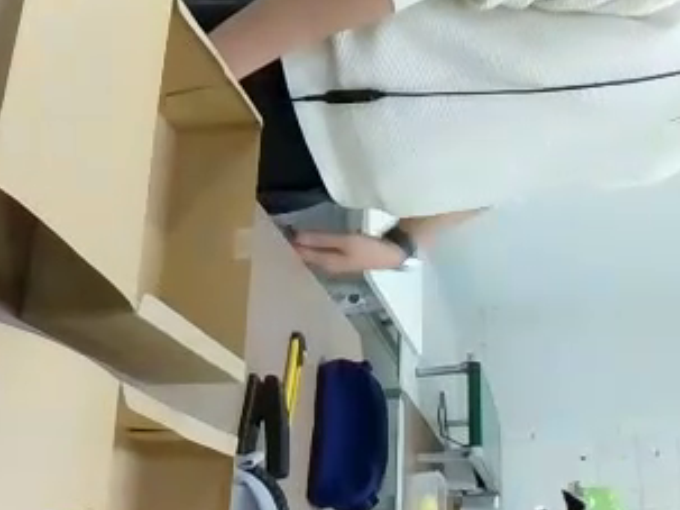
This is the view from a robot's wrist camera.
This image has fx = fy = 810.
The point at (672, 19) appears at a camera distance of eight hundred forty-four millimetres.
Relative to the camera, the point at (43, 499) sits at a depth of four hundred twenty-four millimetres.
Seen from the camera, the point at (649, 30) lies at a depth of eight hundred fifty-six millimetres.
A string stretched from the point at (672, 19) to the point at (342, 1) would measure three hundred seventy-one millimetres.
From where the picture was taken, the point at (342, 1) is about eight hundred sixty-four millimetres away.
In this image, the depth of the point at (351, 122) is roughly nine hundred eighty-two millimetres.
